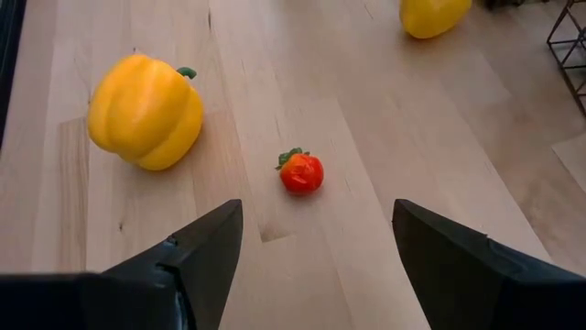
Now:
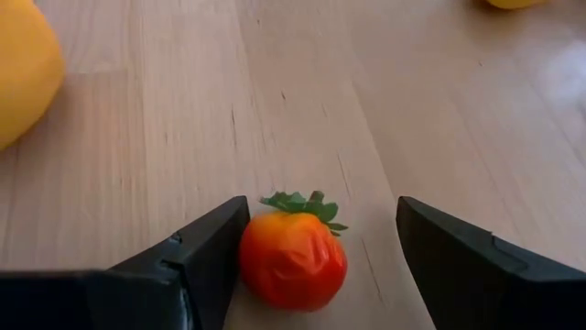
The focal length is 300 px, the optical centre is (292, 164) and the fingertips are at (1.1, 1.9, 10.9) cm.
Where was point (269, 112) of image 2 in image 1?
[294, 118]
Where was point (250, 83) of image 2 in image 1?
[283, 106]
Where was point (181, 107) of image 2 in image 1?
[252, 124]
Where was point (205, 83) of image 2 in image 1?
[262, 110]
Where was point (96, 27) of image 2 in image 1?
[207, 89]
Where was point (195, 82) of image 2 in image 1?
[257, 110]
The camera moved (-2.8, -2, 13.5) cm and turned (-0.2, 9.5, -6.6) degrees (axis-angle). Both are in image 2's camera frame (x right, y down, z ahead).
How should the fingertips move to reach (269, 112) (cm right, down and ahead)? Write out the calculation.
Match in image 1: (294, 118)
Lens distortion: small
Without the rotation = (294, 118) rotated by (0.2, -9.5, 6.6) degrees = (249, 114)
Disparity in x = 249 − 269 = -20 px
Pixels from centre = 249 − 292 = -43 px
Depth = (focal length × move right − pixels from centre × move ahead) ÷ disparity = (300 × (-2.8) − (-43) × 13.5) ÷ (-20) = (-840 − (-580.5)) ÷ (-20) = -259.5 ÷ (-20) = 13.0 cm
Right of the camera = (x − centre x) × depth ÷ focal length = (269 − 292) × 13.0 ÷ 300 = -1.0 cm
Down from the camera = (y − centre y) × depth ÷ focal length = (112 − 164) × 13.0 ÷ 300 = -2.3 cm
From the fingertips = (right, down, depth) − fingertips = (-1.0, -2.3, 13.0) − (1.1, 1.9, 10.9) = (-2.1, -4.2, 2.1) cm
If I closed now, would that point be between the fingertips? no
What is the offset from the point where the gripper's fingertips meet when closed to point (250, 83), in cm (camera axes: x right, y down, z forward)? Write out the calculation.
Match in image 1: (283, 106)
Lens distortion: small, but the point shifts too little to triangulate reliably
Estimated depth ≈ 13.7 cm
Right of the camera = (x − centre x) × depth ÷ focal length = (250 − 292) × 13.7 ÷ 300 = -1.9 cm
Down from the camera = (y − centre y) × depth ÷ focal length = (83 − 164) × 13.7 ÷ 300 = -3.7 cm
From the fingertips = (right, down, depth) − fingertips = (-1.9, -3.7, 13.7) − (1.1, 1.9, 10.9) = (-3.0, -5.6, 2.8) cm
If I closed now, would that point be between the fingertips? no
